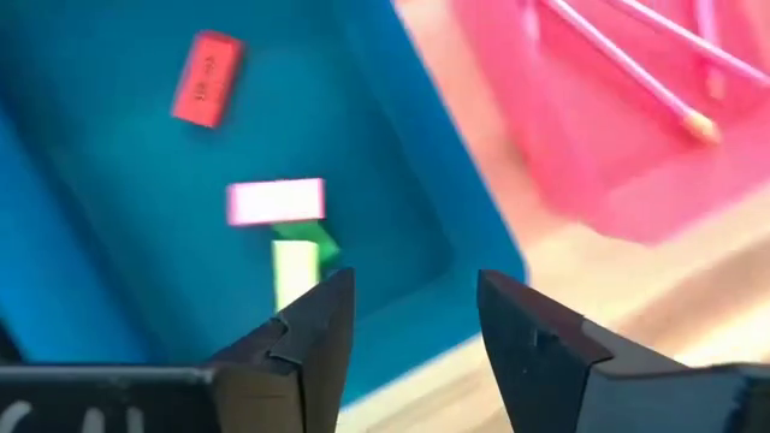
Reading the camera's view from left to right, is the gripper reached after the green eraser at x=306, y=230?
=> yes
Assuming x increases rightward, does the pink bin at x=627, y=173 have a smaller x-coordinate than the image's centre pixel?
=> no
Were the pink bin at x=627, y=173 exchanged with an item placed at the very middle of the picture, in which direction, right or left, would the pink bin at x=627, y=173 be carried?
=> left
